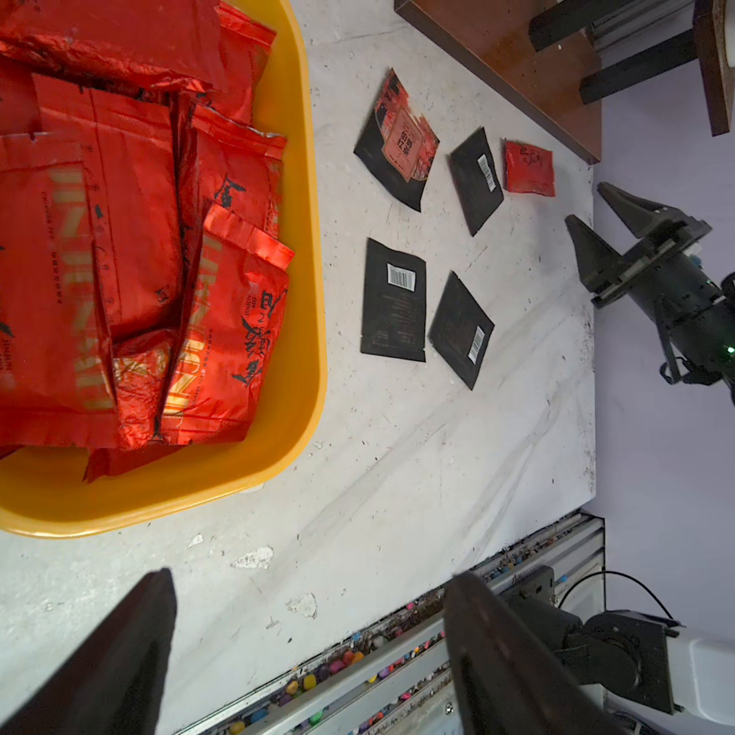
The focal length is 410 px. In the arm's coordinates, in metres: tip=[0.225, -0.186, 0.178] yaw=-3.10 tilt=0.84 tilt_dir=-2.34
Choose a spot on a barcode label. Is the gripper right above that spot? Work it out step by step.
Barcode label: at (401, 277)
Where the gripper would land: (169, 508)
Offset right in the image ~ 0.217 m
Offset up in the image ~ 0.139 m
Image right, in the arm's axes = (cos(yaw), sin(yaw)) = (cos(-3.10), sin(-3.10)) = (-0.999, -0.042)
Image up, in the arm's axes = (-sin(yaw), cos(yaw)) = (0.042, -0.999)
Move = offset right * image right + offset up * image up = 0.217 * (-0.999, -0.042) + 0.139 * (0.042, -0.999) = (-0.211, -0.148) m
New position = tip + move = (0.225, -0.186) + (-0.211, -0.148) = (0.014, -0.334) m
Distance to move = sqrt((-0.211)**2 + (-0.148)**2) = 0.258 m
Lined up (within 0.02 m)? 0.258 >= 0.02, so no
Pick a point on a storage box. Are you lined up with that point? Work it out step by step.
Storage box: at (26, 493)
Where the gripper would land: (169, 508)
Offset right in the image ~ -0.047 m
Offset up in the image ~ 0.009 m
Image right, in the arm's axes = (cos(yaw), sin(yaw)) = (cos(-3.10), sin(-3.10)) = (-0.999, -0.042)
Image up, in the arm's axes = (-sin(yaw), cos(yaw)) = (0.042, -0.999)
Move = offset right * image right + offset up * image up = -0.047 * (-0.999, -0.042) + 0.009 * (0.042, -0.999) = (0.047, -0.007) m
New position = tip + move = (0.225, -0.186) + (0.047, -0.007) = (0.272, -0.193) m
Distance to move = sqrt(0.047**2 + (-0.007)**2) = 0.048 m
Lined up (within 0.02 m)? 0.048 >= 0.02, so no
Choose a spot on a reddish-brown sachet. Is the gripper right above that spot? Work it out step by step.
Reddish-brown sachet: at (234, 320)
Where the gripper would land: (169, 508)
Offset right in the image ~ 0.035 m
Offset up in the image ~ 0.079 m
Image right, in the arm's axes = (cos(yaw), sin(yaw)) = (cos(-3.10), sin(-3.10)) = (-0.999, -0.042)
Image up, in the arm's axes = (-sin(yaw), cos(yaw)) = (0.042, -0.999)
Move = offset right * image right + offset up * image up = 0.035 * (-0.999, -0.042) + 0.079 * (0.042, -0.999) = (-0.032, -0.080) m
New position = tip + move = (0.225, -0.186) + (-0.032, -0.080) = (0.193, -0.266) m
Distance to move = sqrt((-0.032)**2 + (-0.080)**2) = 0.086 m
Lined up (within 0.02 m)? 0.086 >= 0.02, so no
